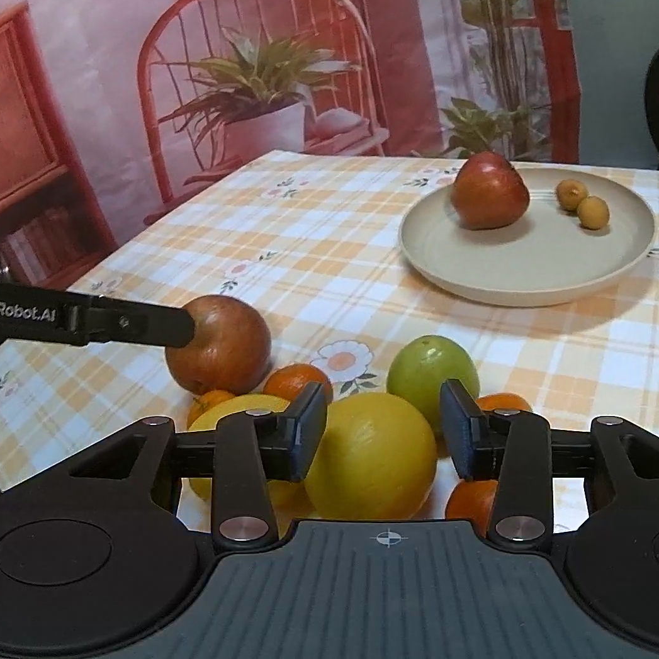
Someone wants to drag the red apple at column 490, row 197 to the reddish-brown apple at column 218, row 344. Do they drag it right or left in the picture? left
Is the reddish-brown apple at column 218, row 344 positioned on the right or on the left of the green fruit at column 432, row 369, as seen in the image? left
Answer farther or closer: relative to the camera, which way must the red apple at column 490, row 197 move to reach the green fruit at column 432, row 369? closer
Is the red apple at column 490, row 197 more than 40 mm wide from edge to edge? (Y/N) Y
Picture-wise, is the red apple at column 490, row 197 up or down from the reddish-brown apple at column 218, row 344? up
